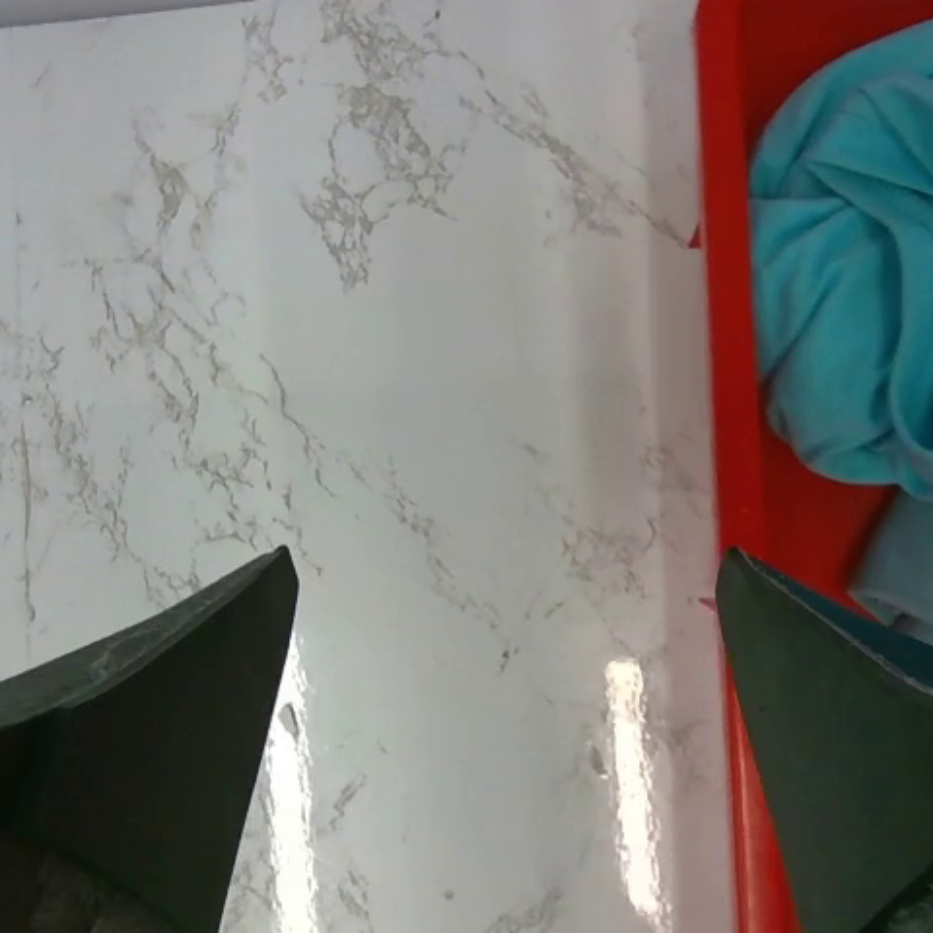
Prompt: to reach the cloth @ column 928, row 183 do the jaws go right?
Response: yep

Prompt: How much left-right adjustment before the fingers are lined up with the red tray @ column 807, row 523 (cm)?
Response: 12 cm right

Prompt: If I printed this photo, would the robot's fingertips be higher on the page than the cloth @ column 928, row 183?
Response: nope

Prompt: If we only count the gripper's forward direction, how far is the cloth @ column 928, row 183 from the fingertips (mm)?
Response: around 149 mm

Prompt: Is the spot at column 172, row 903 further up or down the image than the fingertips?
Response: down

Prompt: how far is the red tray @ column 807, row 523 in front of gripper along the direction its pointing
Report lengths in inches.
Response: around 4 in

